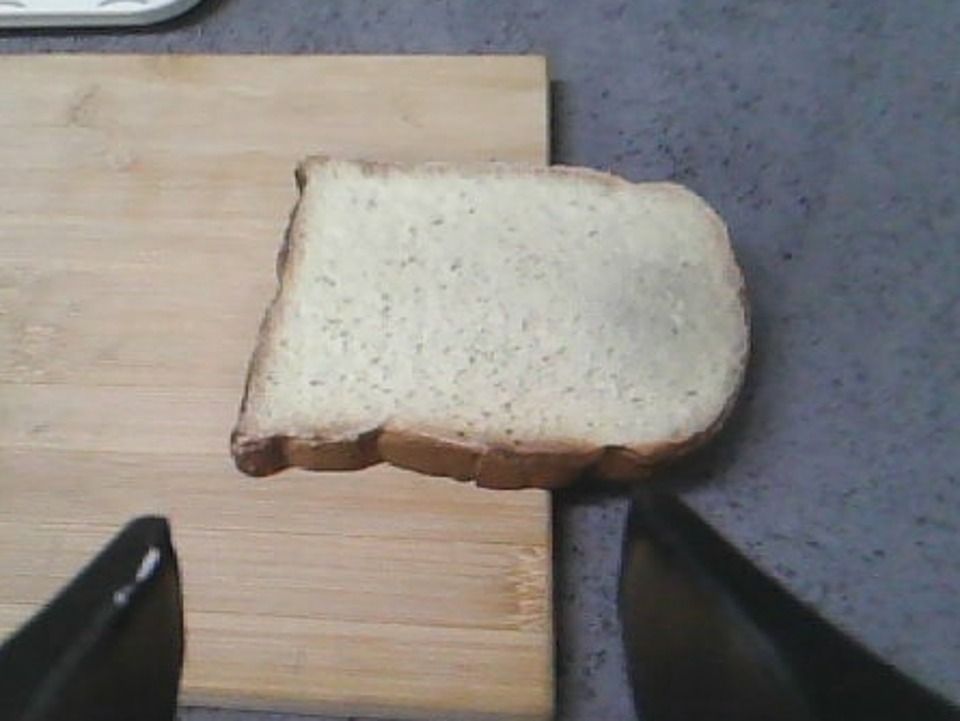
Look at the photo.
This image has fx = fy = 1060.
<question>Looking at the pale seeded brown-crusted bread slice located at (508, 327), how wide is it? Give it in cm.</question>
<answer>13.7cm.</answer>
